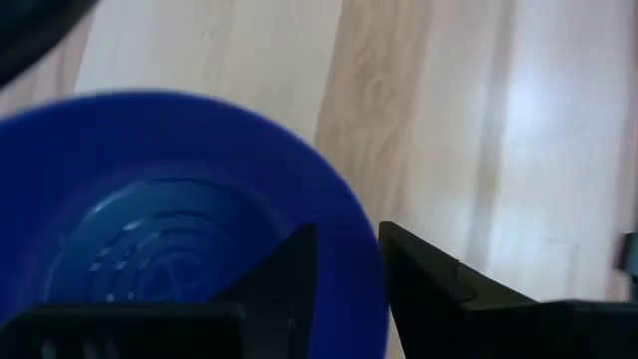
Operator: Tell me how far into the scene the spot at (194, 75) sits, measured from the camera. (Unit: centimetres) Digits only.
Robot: 13.0
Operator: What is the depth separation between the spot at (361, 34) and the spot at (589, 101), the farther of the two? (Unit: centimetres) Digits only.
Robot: 6.5
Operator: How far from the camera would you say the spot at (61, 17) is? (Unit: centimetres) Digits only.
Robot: 11.2
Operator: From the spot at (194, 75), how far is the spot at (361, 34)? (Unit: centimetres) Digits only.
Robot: 8.1
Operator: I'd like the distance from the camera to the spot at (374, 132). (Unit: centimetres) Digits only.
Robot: 15.9
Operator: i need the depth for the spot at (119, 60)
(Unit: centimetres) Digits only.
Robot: 12.0
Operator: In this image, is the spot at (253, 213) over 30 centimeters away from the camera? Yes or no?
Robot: no
